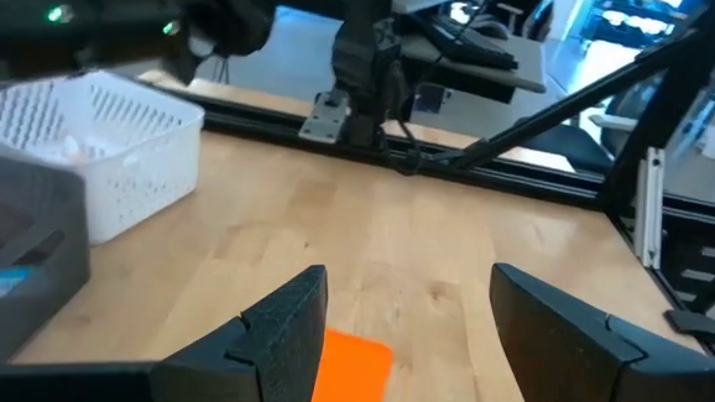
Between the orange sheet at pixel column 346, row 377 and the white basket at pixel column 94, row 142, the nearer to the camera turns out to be the orange sheet.
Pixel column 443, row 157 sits 54.6 centimetres from the camera.
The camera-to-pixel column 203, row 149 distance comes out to 50.9 centimetres.
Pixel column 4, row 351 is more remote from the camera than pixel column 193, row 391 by 20.3 centimetres.
